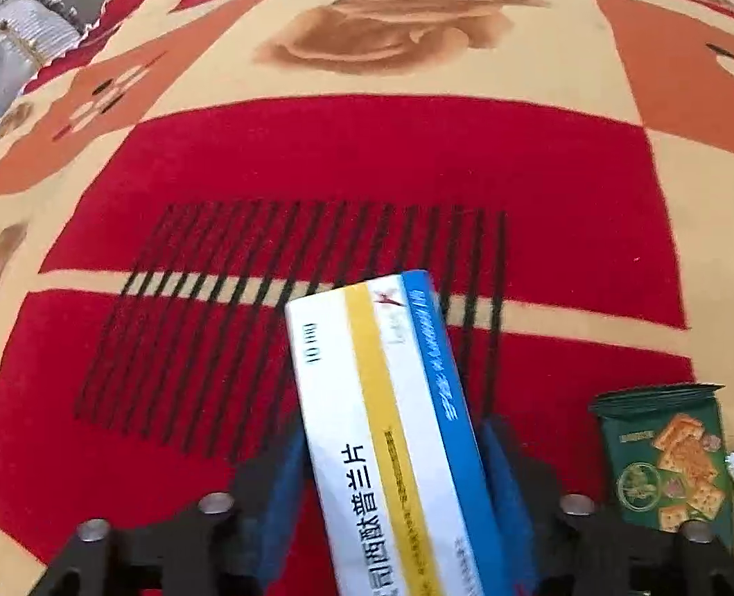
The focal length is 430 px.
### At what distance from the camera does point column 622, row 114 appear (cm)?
19.1cm.

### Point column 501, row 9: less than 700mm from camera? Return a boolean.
True

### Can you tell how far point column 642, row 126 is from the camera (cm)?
18.6cm.

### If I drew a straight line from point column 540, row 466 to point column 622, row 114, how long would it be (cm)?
20.4cm.

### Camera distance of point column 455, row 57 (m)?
0.229m.

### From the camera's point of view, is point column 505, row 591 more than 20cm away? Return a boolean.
False

